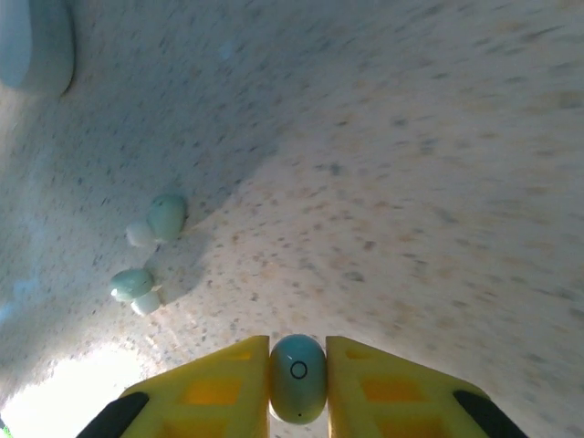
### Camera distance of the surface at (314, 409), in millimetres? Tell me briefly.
The range from the camera to the surface at (314, 409) is 84 mm.

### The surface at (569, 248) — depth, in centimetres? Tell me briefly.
The surface at (569, 248) lies at roughly 9.5 cm from the camera.

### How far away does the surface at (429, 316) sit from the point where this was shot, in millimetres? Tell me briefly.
From the viewpoint of this photo, the surface at (429, 316) is 113 mm away.

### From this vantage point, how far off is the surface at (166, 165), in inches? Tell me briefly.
The estimated depth of the surface at (166, 165) from the camera is 6.6 in.

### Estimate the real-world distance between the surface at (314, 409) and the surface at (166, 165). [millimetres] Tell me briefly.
The surface at (314, 409) and the surface at (166, 165) sit about 128 mm from each other.

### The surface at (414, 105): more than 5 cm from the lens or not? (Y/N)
Y

